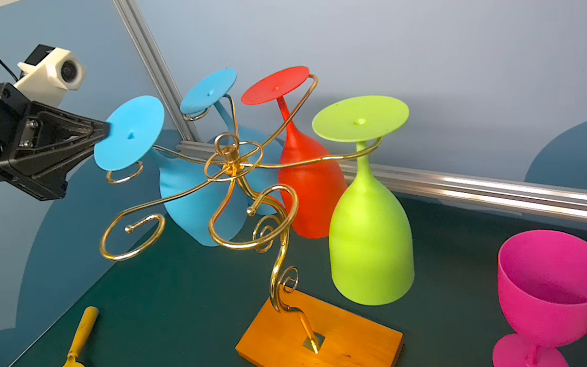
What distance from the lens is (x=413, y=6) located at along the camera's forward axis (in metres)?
0.50

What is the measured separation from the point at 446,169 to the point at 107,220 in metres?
0.78

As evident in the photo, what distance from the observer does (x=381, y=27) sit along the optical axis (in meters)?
0.54

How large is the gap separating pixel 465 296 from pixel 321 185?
280 mm

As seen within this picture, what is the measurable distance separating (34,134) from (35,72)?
2.76 inches

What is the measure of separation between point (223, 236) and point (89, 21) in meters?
0.68

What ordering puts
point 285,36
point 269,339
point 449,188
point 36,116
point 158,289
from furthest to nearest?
point 158,289, point 285,36, point 449,188, point 269,339, point 36,116

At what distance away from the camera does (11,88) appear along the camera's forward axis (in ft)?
0.99

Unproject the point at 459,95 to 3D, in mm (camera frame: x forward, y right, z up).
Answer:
(537, 245, 121)

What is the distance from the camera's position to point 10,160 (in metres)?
0.29

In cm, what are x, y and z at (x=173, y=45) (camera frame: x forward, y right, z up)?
(84.8, -29.4, 31.0)

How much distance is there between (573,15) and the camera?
0.41 meters

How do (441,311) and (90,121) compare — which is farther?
(441,311)

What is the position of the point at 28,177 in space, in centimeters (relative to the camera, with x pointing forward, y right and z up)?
(30.5, -24.1, 0.4)

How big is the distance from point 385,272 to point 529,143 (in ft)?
1.10

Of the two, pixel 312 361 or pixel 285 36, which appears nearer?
pixel 312 361

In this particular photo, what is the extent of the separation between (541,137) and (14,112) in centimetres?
62.6

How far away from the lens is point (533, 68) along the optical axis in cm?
46.3

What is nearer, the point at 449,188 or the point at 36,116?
the point at 36,116

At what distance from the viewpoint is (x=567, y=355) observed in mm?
421

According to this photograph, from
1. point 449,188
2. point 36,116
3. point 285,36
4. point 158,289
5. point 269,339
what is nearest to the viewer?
point 36,116

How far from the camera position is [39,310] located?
748mm

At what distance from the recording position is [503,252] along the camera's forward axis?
14.27 inches
